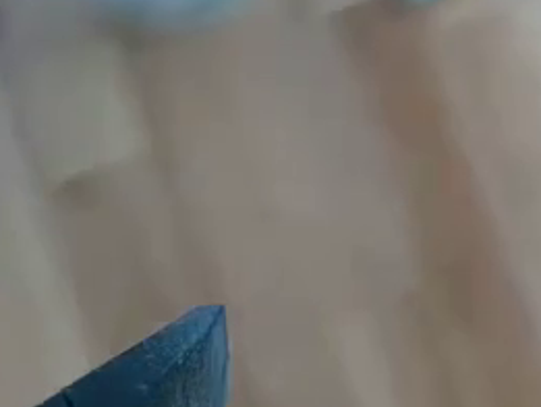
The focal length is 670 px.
Tell me if the spot at 237,119 is nearer to the camera than 5 inches. (Y/N) N.
Give me the range from the camera to the spot at 324,318. In inches, please. Just the number. 10.1
What's the depth to the spot at 226,268 in inches? Just the number. 10.3
does the spot at 446,246 sit further than 5.7 inches away from the lens
(Y/N) Y.
